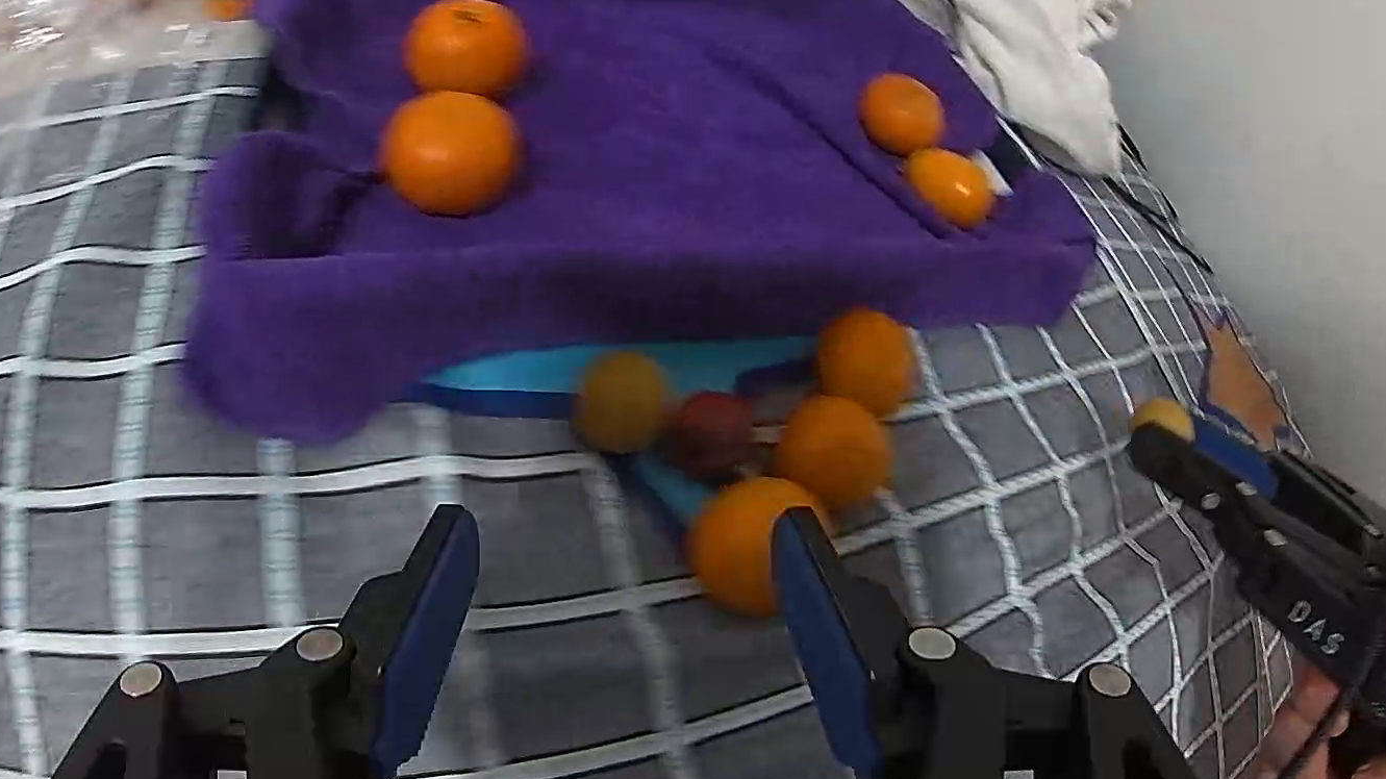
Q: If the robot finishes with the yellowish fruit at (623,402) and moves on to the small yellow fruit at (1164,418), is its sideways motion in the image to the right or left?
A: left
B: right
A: B
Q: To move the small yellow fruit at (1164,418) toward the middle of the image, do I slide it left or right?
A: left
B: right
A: A
